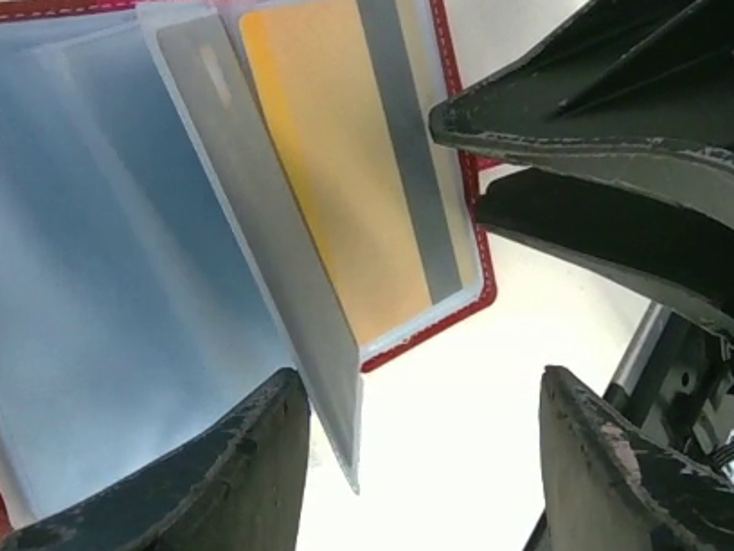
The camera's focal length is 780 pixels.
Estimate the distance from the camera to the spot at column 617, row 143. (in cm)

15.6 cm.

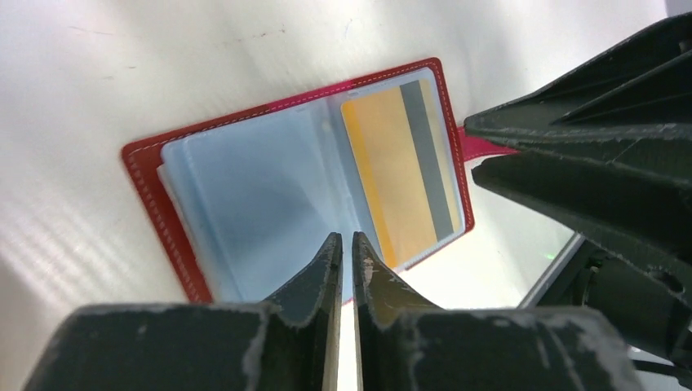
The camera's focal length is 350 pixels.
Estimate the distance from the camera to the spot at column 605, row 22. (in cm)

27.0 cm.

